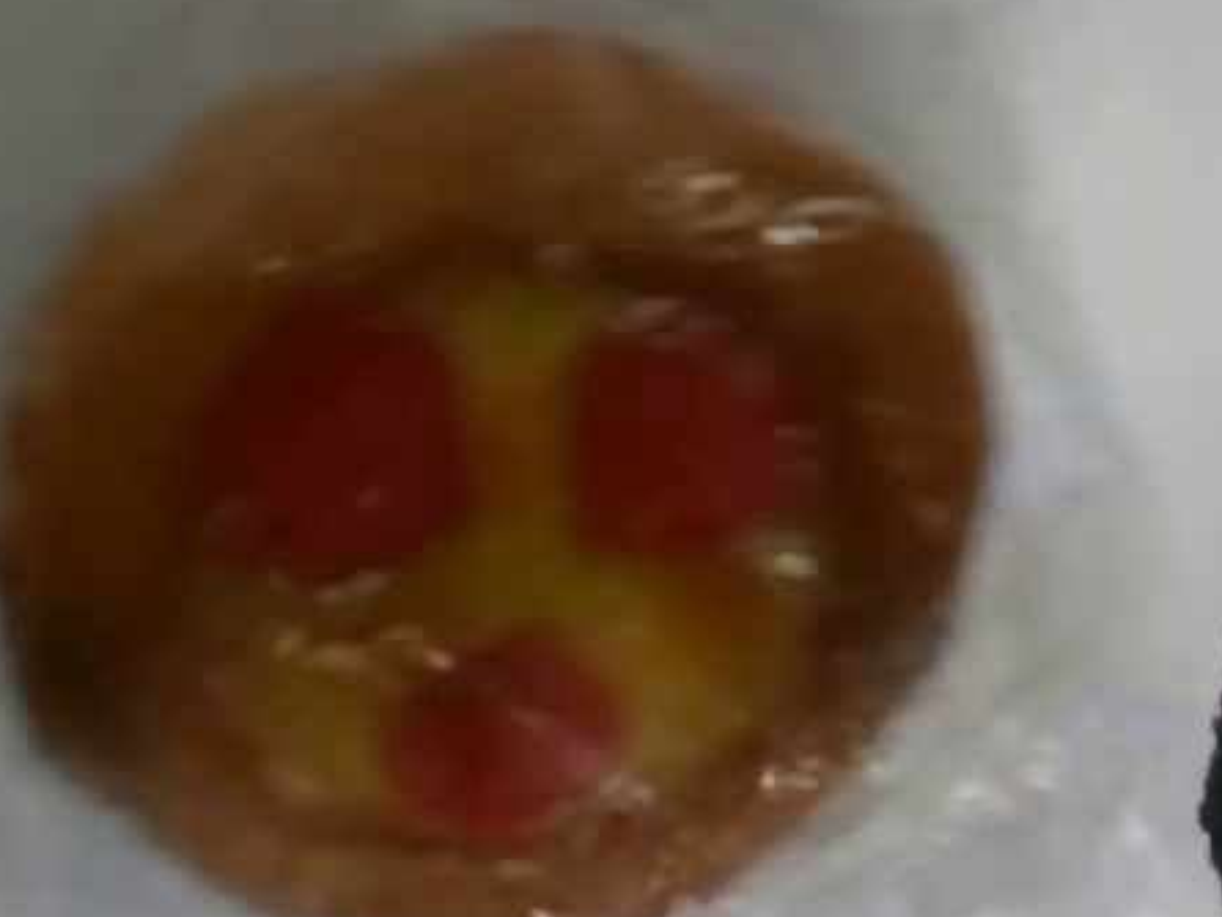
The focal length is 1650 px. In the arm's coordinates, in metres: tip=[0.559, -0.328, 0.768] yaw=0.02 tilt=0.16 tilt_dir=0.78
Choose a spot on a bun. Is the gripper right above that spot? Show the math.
Bun: pixel (503, 484)
Where the gripper would land: (610, 713)
Error right in the image ≈ -0.008 m
Error up in the image ≈ 0.017 m
Image right, in the arm's axes = (cos(yaw), sin(yaw)) = (cos(0.02), sin(0.02)) = (1.000, 0.020)
Image up, in the arm's axes = (-sin(yaw), cos(yaw)) = (-0.020, 1.000)
Move = error right × image right + error up × image up = -0.008 × (1.000, 0.020) + 0.017 × (-0.020, 1.000) = (-0.008, 0.017) m
Target = tip + move = (0.559, -0.328) + (-0.008, 0.017) = (0.551, -0.311) m
Length of the move = √((-0.008)² + 0.017²) = 0.019 m
Lined up (within 0.02 m)? 0.019 < 0.02, so yes
